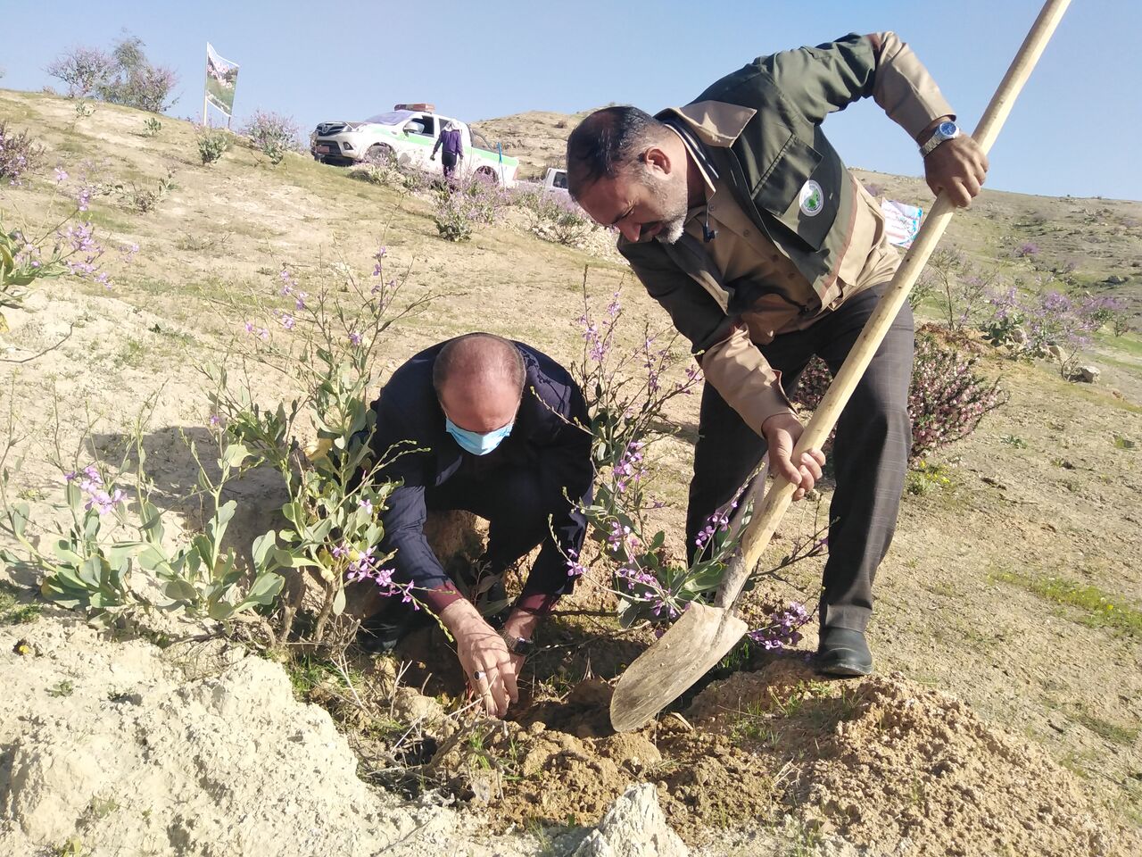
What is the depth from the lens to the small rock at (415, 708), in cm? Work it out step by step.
Opposite edges: (393, 706), (442, 706)
Real span across the line of sight: about 14.1 cm
Span in pixels = 442 - 393 = 49 px
Focal length: about 830 px
Depth = focal length * real span / span in pixels = 830 * 14.1 / 49 = 238.8 cm
